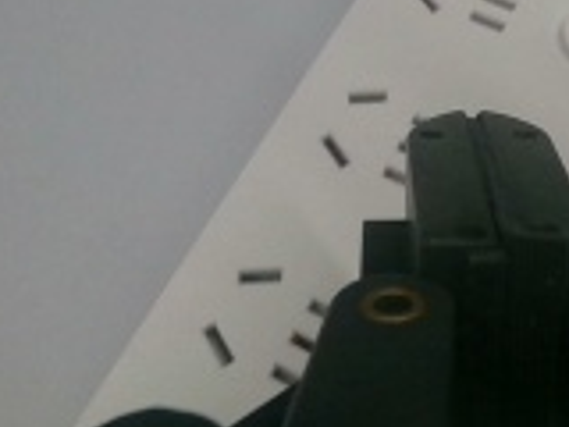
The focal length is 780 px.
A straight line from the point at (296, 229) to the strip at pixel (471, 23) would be 5.9 cm long.
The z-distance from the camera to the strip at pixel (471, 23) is 15.9 cm.
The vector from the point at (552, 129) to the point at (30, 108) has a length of 12.6 cm.
